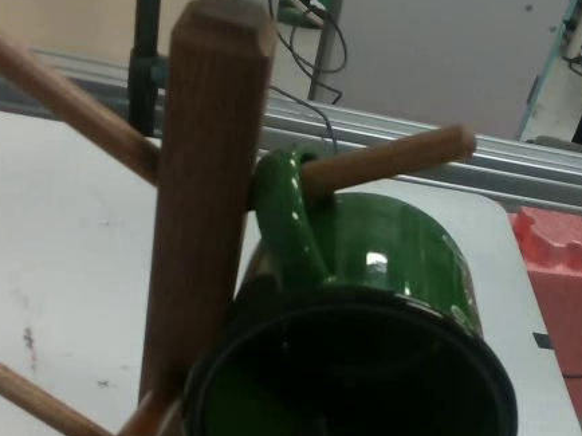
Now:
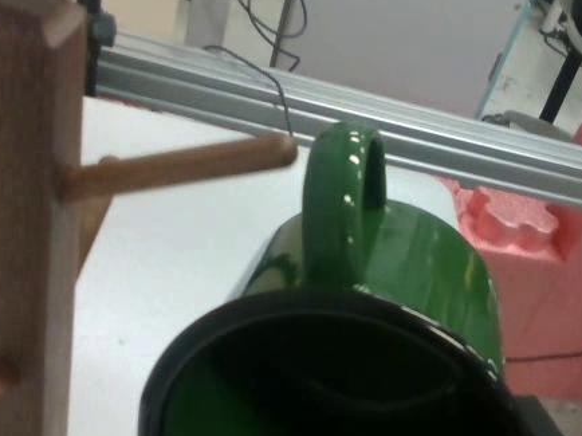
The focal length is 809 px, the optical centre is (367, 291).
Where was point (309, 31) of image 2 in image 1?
[349, 66]
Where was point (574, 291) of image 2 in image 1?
out of view
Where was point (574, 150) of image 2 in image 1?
out of view
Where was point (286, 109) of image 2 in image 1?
[334, 141]
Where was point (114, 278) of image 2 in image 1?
hidden
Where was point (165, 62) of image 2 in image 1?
hidden
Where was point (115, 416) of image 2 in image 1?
out of view
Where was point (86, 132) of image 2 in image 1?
hidden
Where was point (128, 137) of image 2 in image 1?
hidden
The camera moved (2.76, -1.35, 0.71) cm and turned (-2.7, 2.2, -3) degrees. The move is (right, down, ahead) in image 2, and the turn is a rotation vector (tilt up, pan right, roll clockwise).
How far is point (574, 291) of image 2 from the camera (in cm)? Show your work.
Match in image 1: out of view, so can't triangulate
Estimated depth ≈ 127.1 cm
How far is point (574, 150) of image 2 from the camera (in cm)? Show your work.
Match in image 1: out of view, so can't triangulate
Estimated depth ≈ 104.5 cm
